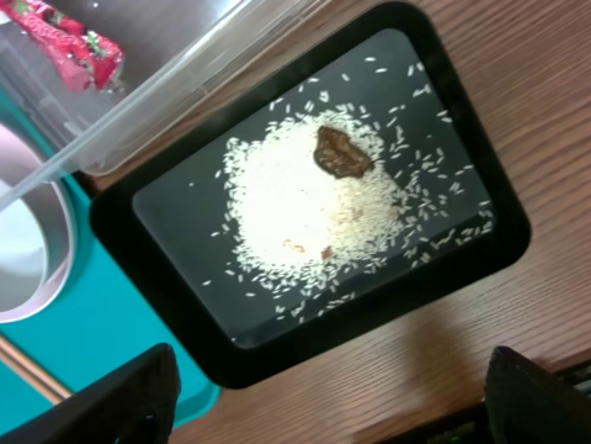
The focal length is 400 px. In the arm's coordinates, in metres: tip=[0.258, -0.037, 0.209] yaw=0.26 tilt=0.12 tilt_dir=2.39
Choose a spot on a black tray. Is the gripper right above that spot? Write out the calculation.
Black tray: at (154, 215)
Spot straight below the gripper: (349, 180)
Offset right in the picture: about -0.158 m
Offset up in the picture: about -0.039 m
Picture right, in the arm's axes = (cos(yaw), sin(yaw)) = (cos(0.26), sin(0.26)) = (0.966, 0.257)
Picture up, in the arm's axes = (-sin(yaw), cos(yaw)) = (-0.257, 0.966)
Move = offset right * picture right + offset up * picture up = -0.158 * (0.966, 0.257) + (-0.039) * (-0.257, 0.966) = (-0.143, -0.078) m
New position = tip + move = (0.258, -0.037) + (-0.143, -0.078) = (0.115, -0.115) m
Length of the move = sqrt((-0.143)^2 + (-0.078)^2) = 0.163 m
Lined up (within 0.02 m)? 0.163 >= 0.02, so no
